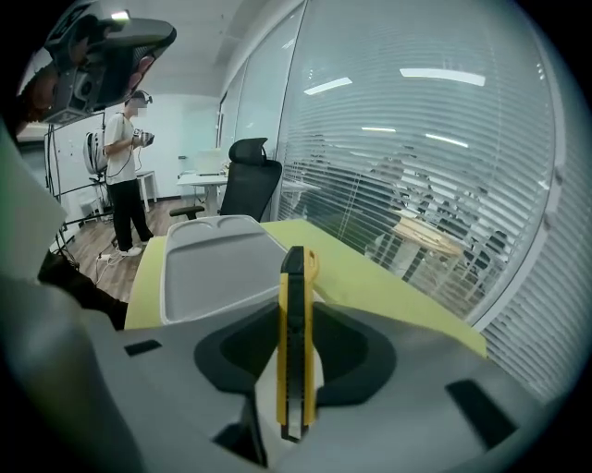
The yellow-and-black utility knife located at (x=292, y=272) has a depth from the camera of 4.6 in.
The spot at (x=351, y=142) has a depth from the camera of 16.8 in.
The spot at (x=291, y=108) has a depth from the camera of 23.8 in.
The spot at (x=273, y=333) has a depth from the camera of 3.6 in.
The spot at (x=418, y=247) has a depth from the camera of 12.6 in.
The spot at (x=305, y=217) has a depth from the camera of 27.4 in.
